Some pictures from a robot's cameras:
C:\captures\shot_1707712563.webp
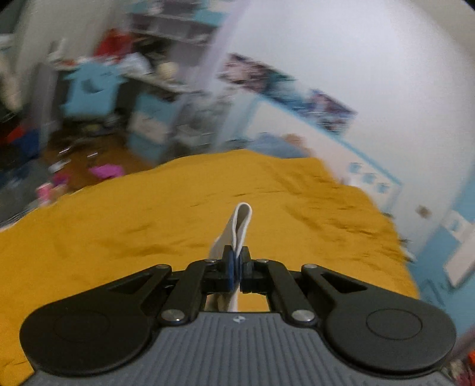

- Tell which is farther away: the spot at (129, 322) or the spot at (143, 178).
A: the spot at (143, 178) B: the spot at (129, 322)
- A
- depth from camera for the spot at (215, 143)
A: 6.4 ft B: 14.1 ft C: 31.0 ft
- A
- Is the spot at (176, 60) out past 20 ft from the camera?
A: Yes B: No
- B
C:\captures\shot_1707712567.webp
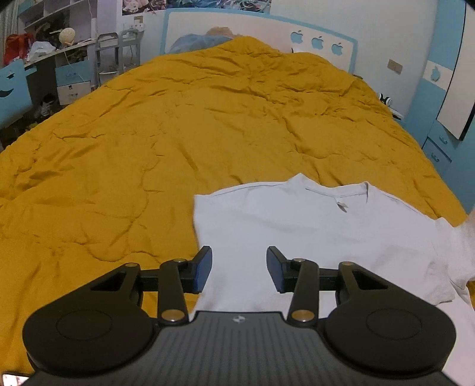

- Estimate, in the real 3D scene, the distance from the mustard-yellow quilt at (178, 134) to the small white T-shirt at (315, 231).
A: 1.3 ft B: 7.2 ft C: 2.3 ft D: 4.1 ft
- A
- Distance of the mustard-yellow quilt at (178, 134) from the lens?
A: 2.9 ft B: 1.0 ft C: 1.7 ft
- C
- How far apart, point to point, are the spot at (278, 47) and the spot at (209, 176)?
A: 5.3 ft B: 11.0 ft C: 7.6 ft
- A
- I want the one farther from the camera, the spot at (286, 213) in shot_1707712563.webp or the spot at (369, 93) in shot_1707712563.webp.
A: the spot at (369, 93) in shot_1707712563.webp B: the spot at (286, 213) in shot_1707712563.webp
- A
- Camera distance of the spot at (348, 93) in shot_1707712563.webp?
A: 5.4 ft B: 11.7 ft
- A
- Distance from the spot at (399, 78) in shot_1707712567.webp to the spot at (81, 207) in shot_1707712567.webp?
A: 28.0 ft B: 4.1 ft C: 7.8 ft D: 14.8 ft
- C
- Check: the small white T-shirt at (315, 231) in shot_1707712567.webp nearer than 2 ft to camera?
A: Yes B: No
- A
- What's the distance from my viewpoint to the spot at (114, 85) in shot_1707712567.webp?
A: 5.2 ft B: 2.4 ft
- B
